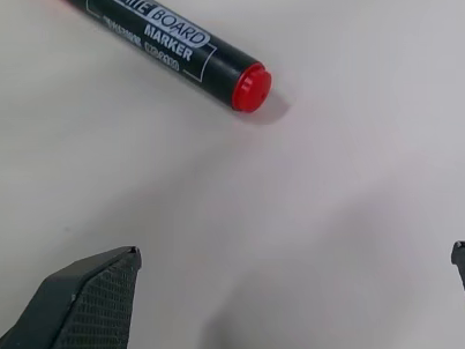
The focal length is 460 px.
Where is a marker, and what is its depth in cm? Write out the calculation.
Pixel: (148, 31)
Edge pixels: (133, 44), (159, 3)
Size in the image = √((159 − 133)² + (44 − 3)²) = 49 px
Real size ≈ 1.6 cm
Distance = focal length × real size ÷ size in the image = 460 × 1.6 ÷ 49 = 15.0 cm
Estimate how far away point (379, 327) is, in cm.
12.4
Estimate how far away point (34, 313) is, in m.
0.066
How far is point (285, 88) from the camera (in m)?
0.160
